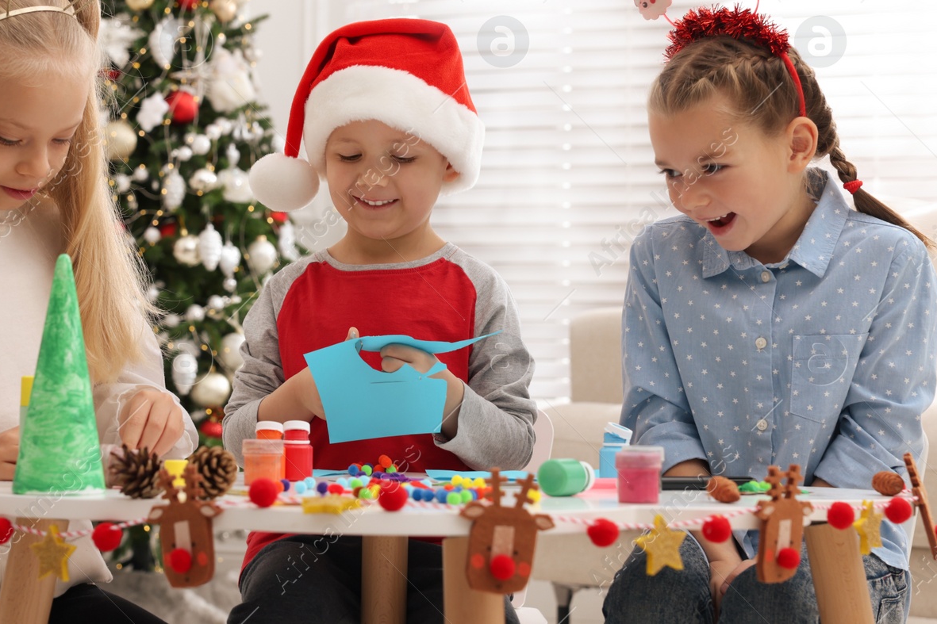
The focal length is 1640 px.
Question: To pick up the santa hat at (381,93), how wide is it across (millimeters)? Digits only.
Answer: 282

